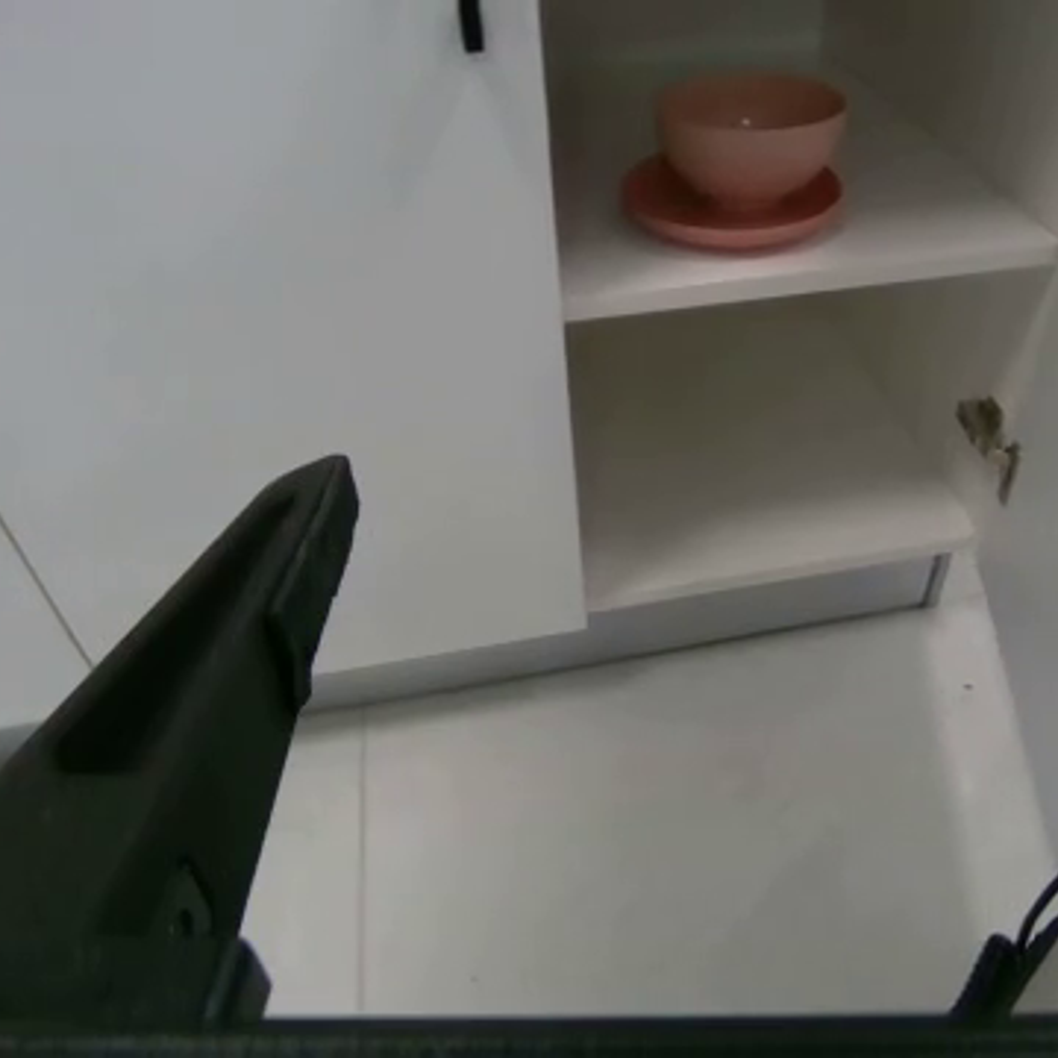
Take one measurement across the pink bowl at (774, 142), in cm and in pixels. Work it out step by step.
Physical size: about 12.3 cm
Edge pixels: (662, 142), (836, 142)
Apparent size = 836 - 662 = 174 px
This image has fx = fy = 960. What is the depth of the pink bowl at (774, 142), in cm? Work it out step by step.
Distance = focal length * physical size / apparent size = 960 * 12.3 / 174 = 67.9 cm
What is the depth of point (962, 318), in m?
0.822
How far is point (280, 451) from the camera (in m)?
0.625
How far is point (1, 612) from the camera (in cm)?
66.7
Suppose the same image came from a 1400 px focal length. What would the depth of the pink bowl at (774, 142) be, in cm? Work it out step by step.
Distance = focal length * physical size / apparent size = 1400 * 12.3 / 174 = 99.0 cm
